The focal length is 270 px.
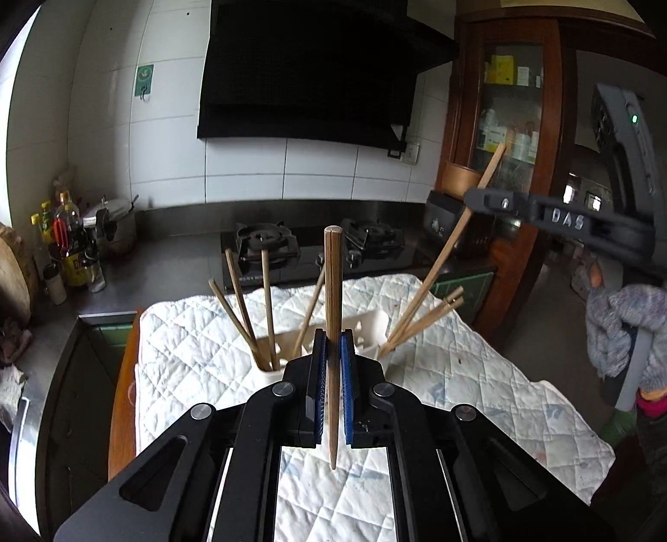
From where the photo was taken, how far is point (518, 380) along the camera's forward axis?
1.404 feet

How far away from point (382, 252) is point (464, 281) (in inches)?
14.50

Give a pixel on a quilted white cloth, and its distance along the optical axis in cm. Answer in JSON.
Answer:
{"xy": [194, 349], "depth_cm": 43.5}

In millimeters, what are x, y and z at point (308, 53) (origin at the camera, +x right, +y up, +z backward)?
(-95, 811, -738)

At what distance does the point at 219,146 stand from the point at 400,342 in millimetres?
970

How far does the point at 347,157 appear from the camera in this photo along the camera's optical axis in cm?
112.0

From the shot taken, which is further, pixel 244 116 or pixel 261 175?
pixel 261 175

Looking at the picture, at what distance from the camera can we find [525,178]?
92.4 centimetres

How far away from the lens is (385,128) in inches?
41.46

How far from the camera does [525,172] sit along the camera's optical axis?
3.017 ft

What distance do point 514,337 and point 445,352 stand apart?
171.4cm

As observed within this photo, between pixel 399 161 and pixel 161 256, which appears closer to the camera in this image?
pixel 161 256

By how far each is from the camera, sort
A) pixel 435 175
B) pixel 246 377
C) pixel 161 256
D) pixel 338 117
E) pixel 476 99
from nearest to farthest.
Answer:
pixel 246 377
pixel 161 256
pixel 338 117
pixel 476 99
pixel 435 175

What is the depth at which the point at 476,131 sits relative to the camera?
109.7 cm

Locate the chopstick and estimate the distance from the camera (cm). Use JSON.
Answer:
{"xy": [332, 319], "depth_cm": 11.2}

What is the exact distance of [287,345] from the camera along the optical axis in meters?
0.323

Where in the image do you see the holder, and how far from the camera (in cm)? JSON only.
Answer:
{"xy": [370, 332], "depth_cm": 38.9}

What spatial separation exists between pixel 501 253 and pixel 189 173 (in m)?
1.396

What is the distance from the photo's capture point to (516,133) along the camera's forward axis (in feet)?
3.001

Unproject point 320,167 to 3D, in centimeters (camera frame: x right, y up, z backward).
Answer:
(-5.7, 45.2, -109.9)
